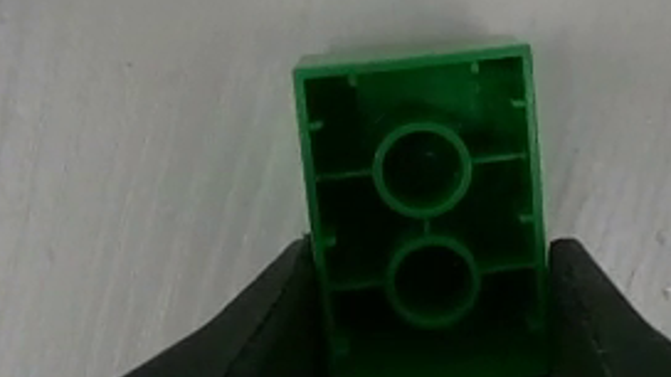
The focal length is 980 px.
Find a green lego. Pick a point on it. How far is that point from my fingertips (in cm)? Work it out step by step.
Where the fingertips would meet: at (444, 266), depth ≈ 14.9 cm
Green lego: at (420, 144), depth ≈ 13.8 cm
Ahead = object depth - fingertip depth = 13.8 - 14.9 = -1.1 cm
Right of the fingertips ≈ -0.3 cm
Down from the fingertips ≈ -1.9 cm
Total distance = √(ahead² + right² + down²) = √((-1.1)² + (-0.3)² + (-1.9)²) = 2.2 cm
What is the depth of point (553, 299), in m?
0.128
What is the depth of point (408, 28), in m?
0.154
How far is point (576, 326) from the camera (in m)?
0.111
